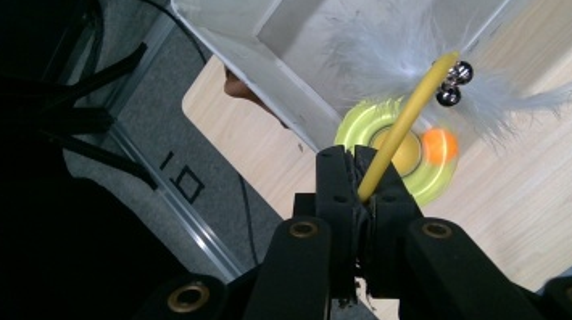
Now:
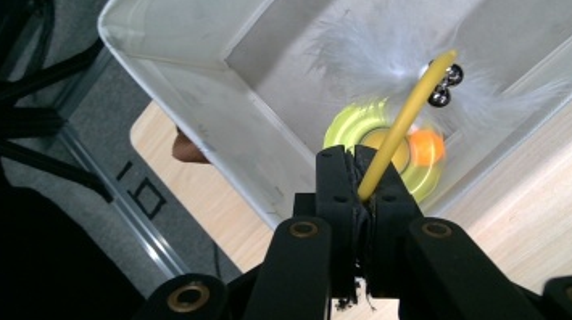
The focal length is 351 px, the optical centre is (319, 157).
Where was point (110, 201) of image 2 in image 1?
[155, 189]
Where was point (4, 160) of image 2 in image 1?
[65, 153]
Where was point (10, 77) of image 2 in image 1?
[68, 83]
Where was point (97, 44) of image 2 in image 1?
[141, 47]
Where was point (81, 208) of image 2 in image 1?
[130, 196]
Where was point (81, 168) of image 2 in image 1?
[130, 159]
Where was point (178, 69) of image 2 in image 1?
[223, 37]
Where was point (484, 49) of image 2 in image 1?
[463, 8]
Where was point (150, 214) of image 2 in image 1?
[190, 199]
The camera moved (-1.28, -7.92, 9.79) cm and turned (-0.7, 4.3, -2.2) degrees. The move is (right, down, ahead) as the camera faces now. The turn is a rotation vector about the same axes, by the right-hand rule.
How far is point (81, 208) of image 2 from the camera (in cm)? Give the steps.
Same point in image 1: (130, 196)
Lens distortion: small
Without the rotation = (130, 196) rotated by (0.7, -4.3, 2.2) degrees = (93, 185)
Disparity in y = 185 - 208 = -23 px
Pixels from centre = 185 - 157 = 28 px
Depth = (focal length × move down - pixels from centre × move ahead) / disparity = (351 × (-7.92) - 28 × 9.79) / (-23) = (-2779.92 - 274.12) / (-23) = -3054.04 / (-23) = 132.8 cm
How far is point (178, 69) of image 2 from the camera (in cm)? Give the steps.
Same point in image 1: (223, 37)
Lens distortion: small
Without the rotation = (223, 37) rotated by (0.7, -4.3, 2.2) degrees = (199, 25)
Disparity in y = 25 - 69 = -44 px
Pixels from centre = 25 - 157 = -132 px
Depth = (focal length × move down - pixels from centre × move ahead) / disparity = (351 × (-7.92) - (-132) × 9.79) / (-44) = (-2779.92 - (-1292.28)) / (-44) = -1487.64 / (-44) = 33.8 cm
